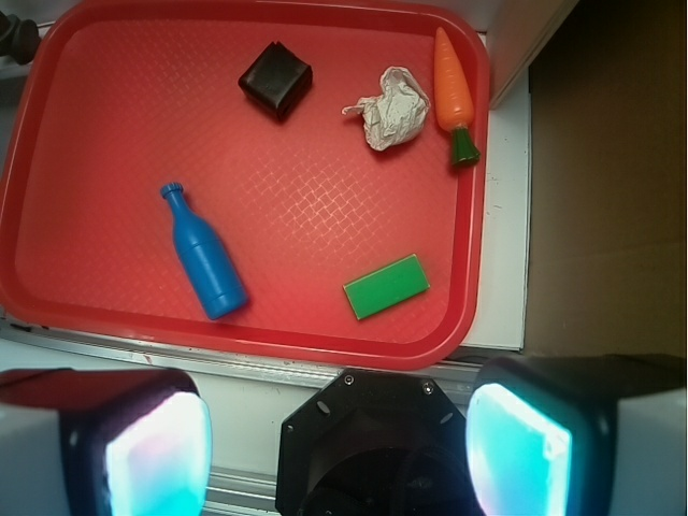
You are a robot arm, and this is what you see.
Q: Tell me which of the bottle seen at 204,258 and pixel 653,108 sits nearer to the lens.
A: Pixel 653,108.
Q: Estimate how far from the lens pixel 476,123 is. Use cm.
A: Roughly 28.6 cm.
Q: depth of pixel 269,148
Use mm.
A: Roughly 302 mm.
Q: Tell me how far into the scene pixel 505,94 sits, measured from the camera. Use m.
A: Roughly 0.279 m.
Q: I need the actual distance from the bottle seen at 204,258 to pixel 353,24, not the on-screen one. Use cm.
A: Roughly 24.4 cm.
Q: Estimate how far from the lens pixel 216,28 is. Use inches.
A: Roughly 12.3 in.
